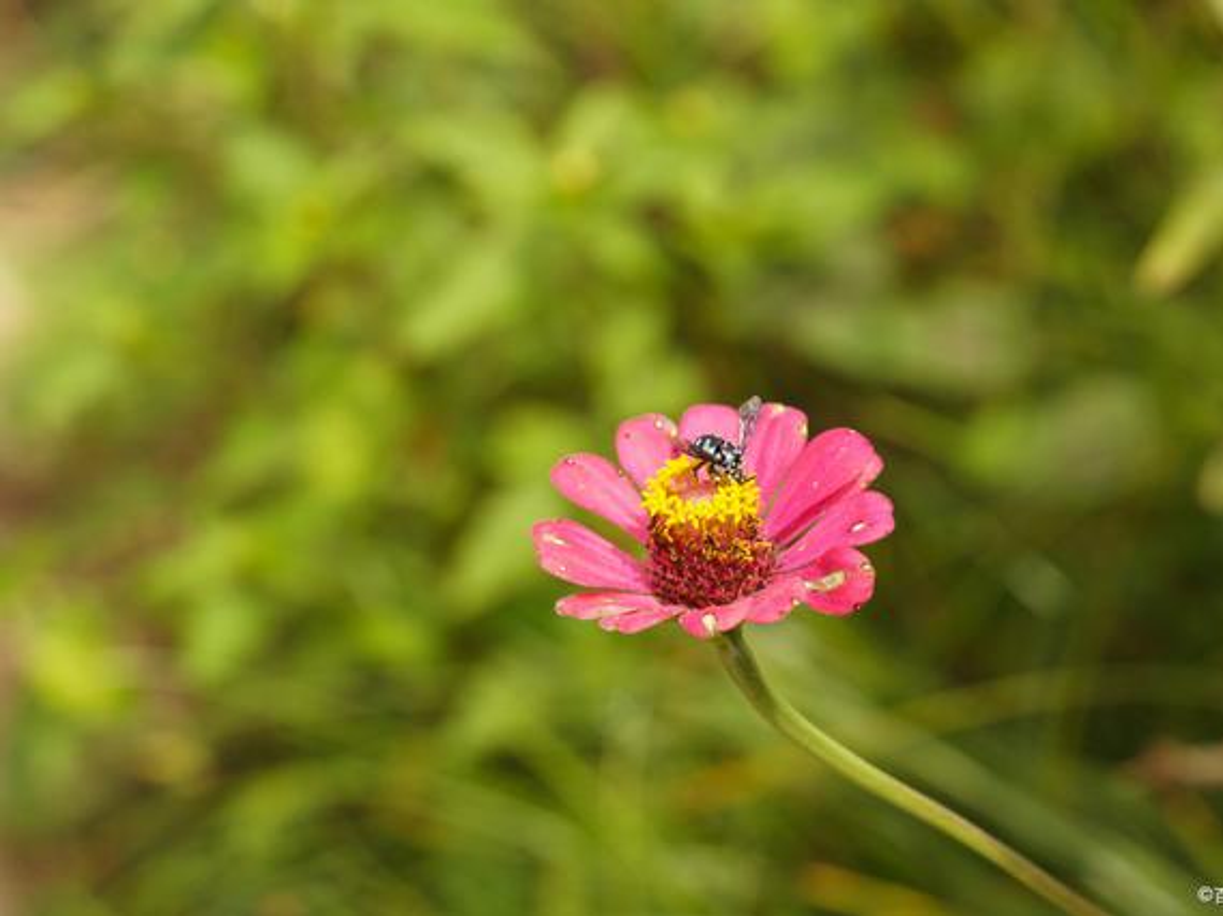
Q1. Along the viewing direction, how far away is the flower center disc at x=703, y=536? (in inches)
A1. 15.1 in

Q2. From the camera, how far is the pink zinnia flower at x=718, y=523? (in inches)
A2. 15.2 in

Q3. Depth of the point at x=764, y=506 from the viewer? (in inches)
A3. 15.8 in

